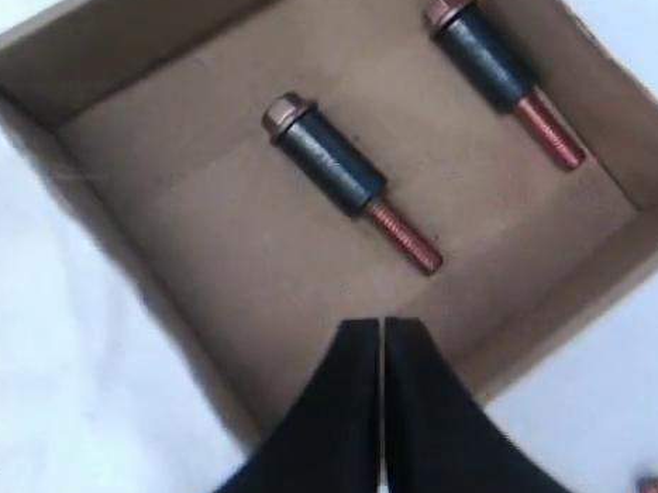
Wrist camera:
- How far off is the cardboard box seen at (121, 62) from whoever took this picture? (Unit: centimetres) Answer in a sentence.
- The distance between the lens and the cardboard box seen at (121, 62) is 20.0 centimetres.
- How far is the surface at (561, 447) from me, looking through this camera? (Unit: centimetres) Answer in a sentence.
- Along the camera's viewing axis, the surface at (561, 447) is 21.6 centimetres out.
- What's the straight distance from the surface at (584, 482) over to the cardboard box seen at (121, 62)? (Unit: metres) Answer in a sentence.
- The surface at (584, 482) and the cardboard box seen at (121, 62) are 0.186 metres apart.
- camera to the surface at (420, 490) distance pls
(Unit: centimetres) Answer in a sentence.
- The distance between the lens and the surface at (420, 490) is 7.1 centimetres.
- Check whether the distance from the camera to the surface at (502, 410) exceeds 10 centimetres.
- Yep
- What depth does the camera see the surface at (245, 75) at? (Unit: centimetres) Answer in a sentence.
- From the lens, the surface at (245, 75) is about 21.6 centimetres away.
